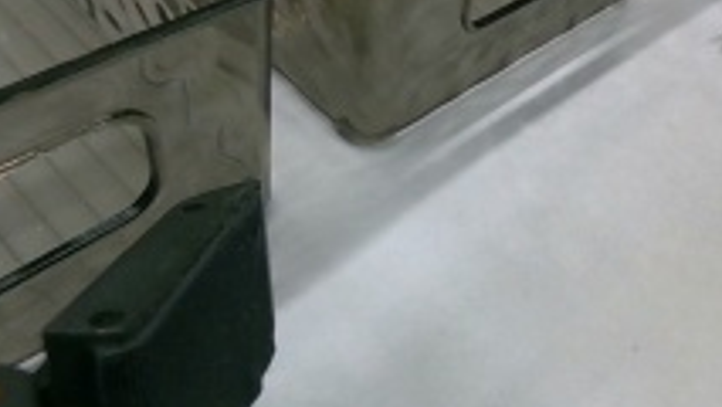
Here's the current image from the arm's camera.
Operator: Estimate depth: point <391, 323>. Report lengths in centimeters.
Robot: Approximately 19.1 cm
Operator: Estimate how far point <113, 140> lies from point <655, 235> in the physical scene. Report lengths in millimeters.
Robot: Approximately 161 mm
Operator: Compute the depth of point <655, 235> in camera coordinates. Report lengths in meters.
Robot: Approximately 0.216 m
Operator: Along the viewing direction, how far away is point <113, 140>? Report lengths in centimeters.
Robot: Approximately 21.9 cm
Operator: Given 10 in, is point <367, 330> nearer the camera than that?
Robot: Yes
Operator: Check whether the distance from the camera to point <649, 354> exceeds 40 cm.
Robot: No
